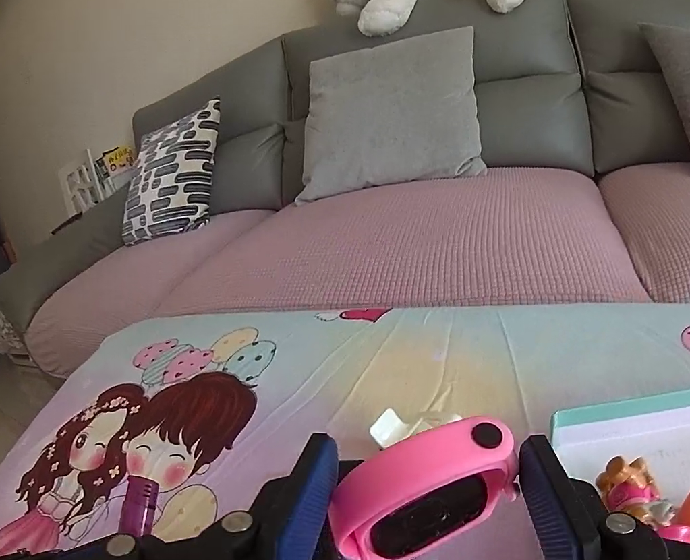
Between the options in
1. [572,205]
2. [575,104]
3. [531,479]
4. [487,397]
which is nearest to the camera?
[531,479]

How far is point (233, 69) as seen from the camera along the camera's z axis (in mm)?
1171

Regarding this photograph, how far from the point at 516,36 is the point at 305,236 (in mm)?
679

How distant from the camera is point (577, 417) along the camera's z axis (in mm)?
199

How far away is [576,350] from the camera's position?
0.279 meters

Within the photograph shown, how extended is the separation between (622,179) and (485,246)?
0.428m

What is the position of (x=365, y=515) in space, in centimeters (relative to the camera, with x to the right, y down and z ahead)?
(0.3, 6.3, 10.0)

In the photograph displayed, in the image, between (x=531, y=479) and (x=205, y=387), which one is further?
(x=205, y=387)

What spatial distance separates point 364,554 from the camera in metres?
0.112

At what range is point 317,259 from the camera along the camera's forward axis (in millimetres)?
601

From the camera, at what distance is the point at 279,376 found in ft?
1.202

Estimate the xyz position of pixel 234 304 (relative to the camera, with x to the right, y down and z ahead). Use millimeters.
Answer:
(-157, 32, 573)

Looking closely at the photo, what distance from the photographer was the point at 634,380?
0.232 m

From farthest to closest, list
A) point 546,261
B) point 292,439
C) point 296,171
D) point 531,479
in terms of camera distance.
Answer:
point 296,171, point 546,261, point 292,439, point 531,479

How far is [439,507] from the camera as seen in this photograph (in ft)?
0.386

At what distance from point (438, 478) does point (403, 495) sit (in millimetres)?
10

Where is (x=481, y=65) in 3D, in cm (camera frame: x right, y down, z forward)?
(28.8, -51.2, 83.9)

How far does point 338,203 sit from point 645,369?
64.6cm

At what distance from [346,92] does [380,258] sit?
508 mm

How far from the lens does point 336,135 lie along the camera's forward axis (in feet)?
2.787

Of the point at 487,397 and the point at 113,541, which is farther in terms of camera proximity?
the point at 487,397

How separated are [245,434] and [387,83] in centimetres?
76.2

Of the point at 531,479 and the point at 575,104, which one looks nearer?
the point at 531,479
